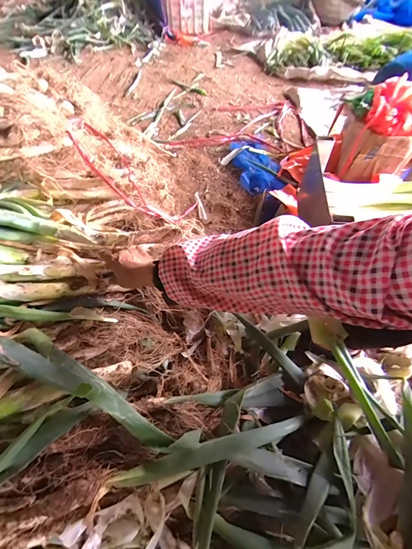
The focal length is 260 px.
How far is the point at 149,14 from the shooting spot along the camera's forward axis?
6.714 feet

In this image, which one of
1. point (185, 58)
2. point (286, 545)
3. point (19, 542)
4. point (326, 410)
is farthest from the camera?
point (185, 58)

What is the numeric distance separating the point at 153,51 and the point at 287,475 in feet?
7.93

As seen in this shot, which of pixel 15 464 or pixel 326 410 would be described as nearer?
pixel 15 464

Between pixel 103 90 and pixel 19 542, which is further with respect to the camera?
pixel 103 90

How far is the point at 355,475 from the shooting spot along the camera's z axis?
480 millimetres

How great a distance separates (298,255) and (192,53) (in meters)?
2.21

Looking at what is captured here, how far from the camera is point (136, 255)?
1.610ft

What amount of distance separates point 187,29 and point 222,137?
4.768 feet

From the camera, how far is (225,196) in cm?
102.3

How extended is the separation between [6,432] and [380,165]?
3.987 feet

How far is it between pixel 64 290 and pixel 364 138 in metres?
0.97

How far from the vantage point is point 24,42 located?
6.020 feet

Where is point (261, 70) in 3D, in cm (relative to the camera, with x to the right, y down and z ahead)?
(36.4, -133.6, 172.2)

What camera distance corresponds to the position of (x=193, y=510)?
44.3 centimetres

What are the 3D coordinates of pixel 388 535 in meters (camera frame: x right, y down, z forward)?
(0.288, 0.412, 0.415)

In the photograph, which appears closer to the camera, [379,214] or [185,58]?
[379,214]

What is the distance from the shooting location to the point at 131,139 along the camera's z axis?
1.03m

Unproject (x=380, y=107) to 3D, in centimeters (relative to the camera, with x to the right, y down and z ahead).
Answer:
(53.7, -51.3, 81.0)

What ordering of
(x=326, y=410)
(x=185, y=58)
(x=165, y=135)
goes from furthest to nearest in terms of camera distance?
(x=185, y=58), (x=165, y=135), (x=326, y=410)

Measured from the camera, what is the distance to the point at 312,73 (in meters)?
1.67

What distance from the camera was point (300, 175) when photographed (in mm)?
1021

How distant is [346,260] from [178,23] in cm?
258.0
